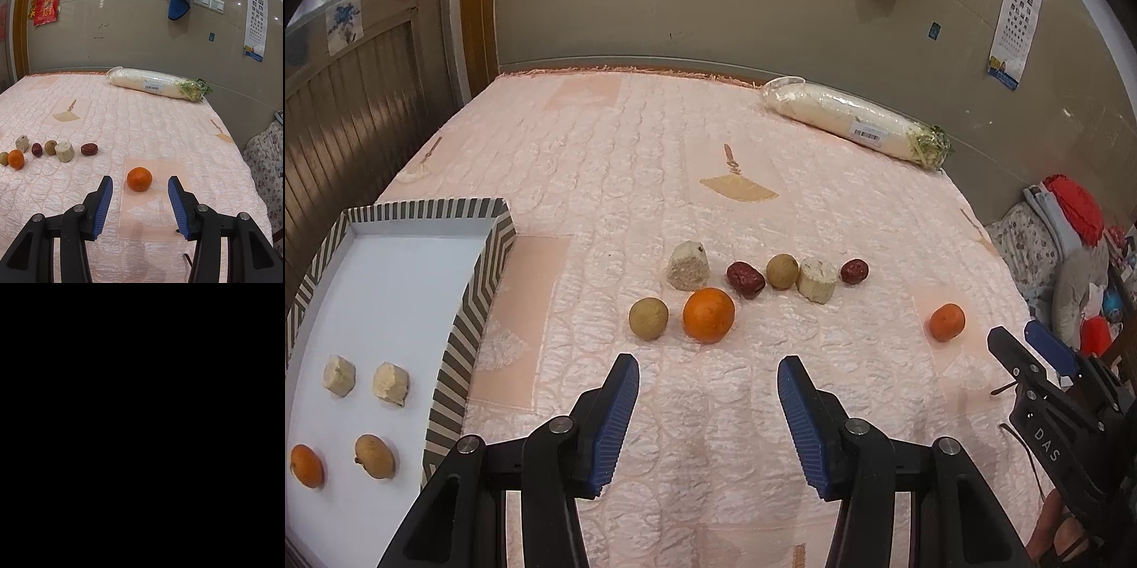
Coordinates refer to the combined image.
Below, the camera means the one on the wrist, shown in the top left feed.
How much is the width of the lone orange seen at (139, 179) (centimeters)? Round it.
3 cm.

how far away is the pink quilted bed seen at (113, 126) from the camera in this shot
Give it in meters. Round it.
0.30 m.

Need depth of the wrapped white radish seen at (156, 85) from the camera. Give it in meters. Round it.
0.41 m.

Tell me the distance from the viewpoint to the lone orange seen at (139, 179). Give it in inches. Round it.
7 in.

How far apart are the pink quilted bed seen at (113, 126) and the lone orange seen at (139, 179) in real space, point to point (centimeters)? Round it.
15 cm.

